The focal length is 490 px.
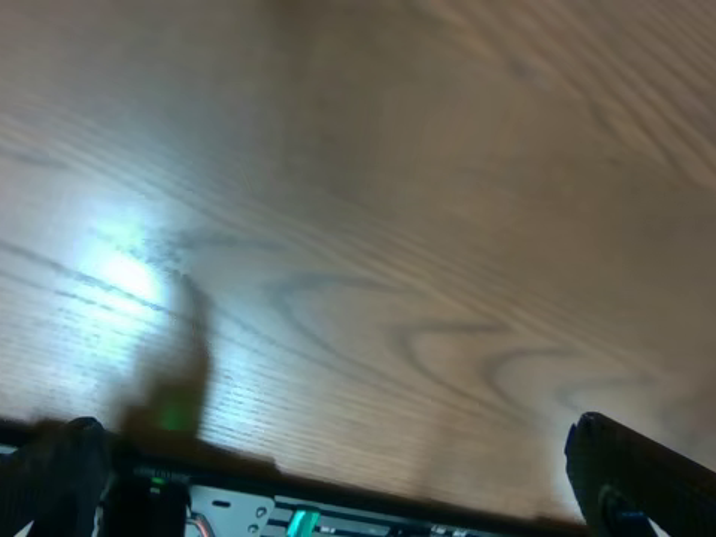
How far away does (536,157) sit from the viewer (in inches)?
15.01

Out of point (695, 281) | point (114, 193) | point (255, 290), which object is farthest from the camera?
point (695, 281)

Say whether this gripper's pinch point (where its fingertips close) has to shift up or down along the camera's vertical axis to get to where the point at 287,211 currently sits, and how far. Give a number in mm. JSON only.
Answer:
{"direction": "up", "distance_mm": 75}

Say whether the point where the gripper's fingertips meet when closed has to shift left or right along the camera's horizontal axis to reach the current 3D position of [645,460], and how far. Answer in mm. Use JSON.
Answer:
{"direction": "right", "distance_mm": 49}

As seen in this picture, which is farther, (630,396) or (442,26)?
(630,396)

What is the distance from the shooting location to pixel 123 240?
0.325 meters

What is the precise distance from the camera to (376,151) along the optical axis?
1.139ft

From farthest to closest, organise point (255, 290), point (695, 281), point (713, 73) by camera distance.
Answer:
point (695, 281)
point (713, 73)
point (255, 290)

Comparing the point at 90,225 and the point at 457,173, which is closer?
the point at 90,225

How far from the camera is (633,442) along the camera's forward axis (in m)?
0.082

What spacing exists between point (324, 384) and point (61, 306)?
0.208m

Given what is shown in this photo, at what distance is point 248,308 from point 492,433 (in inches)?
10.82

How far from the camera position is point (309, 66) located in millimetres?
316

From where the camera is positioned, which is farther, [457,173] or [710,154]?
[710,154]

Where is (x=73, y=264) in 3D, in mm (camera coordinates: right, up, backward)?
(-194, 3, -322)

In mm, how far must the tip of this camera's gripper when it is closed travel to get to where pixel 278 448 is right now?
353

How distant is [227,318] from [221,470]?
0.480 ft

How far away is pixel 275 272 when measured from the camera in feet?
1.183

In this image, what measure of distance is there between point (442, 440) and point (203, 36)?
15.45 inches

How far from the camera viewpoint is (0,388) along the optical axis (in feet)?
1.112

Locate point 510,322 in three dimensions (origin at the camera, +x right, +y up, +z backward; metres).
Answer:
(0.135, -0.048, -0.434)

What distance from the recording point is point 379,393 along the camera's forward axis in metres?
0.425

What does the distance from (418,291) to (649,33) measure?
0.260 meters

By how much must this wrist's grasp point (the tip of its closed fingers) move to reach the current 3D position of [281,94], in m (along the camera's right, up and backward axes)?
(-0.046, 0.148, -0.222)

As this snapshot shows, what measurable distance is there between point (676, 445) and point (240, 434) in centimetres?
48.8

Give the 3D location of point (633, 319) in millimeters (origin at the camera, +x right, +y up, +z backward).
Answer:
(262, -49, -470)

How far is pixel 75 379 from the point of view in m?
0.350
